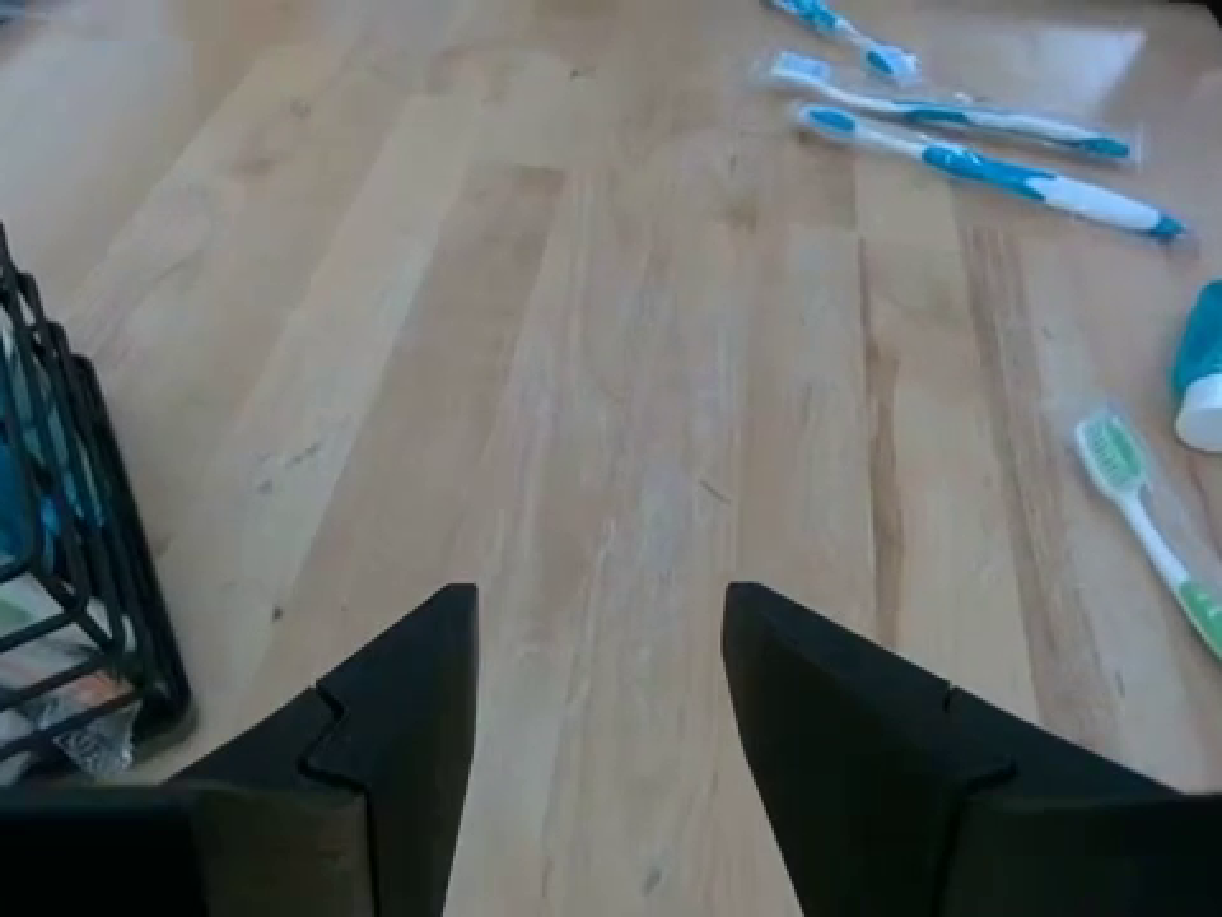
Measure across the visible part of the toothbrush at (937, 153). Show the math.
Real size ~ 18.8 cm
Edge pixels: (798, 109), (1184, 231)
Apparent size = sqrt((1184 - 798)**2 + (231 - 109)**2) = 405 px
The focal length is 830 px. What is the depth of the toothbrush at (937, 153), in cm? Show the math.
Depth = focal length * real size / apparent size = 830 * 18.8 / 405 = 38.5 cm
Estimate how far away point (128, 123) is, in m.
0.418
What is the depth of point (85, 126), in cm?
41.7
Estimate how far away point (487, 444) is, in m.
0.302
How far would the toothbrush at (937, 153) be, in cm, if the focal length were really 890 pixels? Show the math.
Depth = focal length * real size / apparent size = 890 * 18.8 / 405 = 41.3 cm
